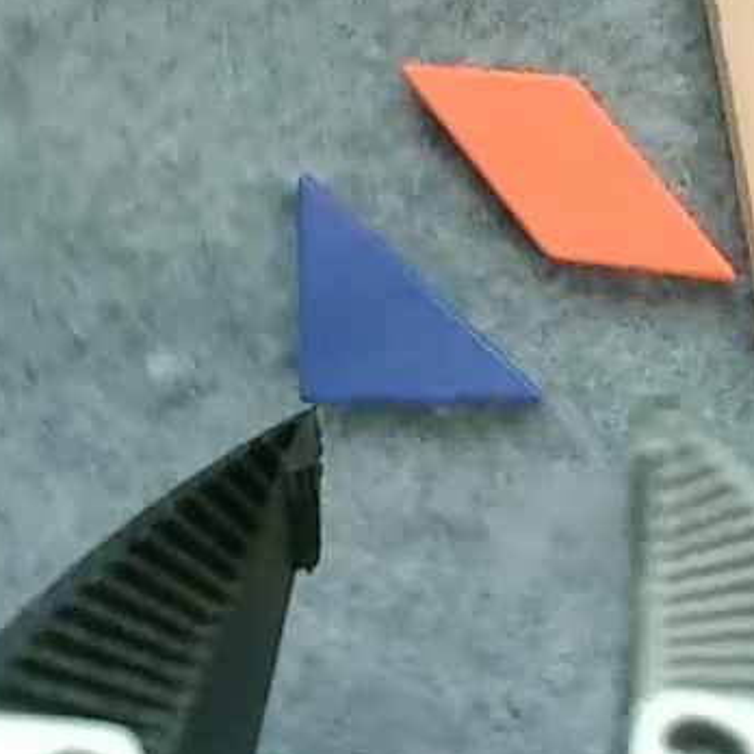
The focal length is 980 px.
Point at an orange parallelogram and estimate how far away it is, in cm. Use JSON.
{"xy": [536, 135], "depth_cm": 18.3}
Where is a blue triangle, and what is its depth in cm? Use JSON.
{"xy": [382, 341], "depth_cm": 18.5}
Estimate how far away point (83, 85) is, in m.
0.212
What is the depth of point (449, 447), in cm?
19.1
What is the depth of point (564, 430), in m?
0.187
